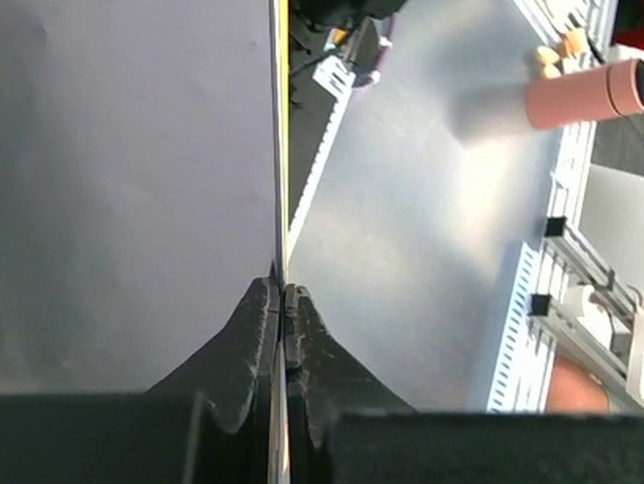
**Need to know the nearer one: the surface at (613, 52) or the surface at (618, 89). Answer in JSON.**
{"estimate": "surface at (618, 89)"}

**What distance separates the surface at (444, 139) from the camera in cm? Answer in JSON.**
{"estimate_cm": 67.7}

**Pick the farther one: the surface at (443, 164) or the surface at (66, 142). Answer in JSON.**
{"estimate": "surface at (443, 164)"}

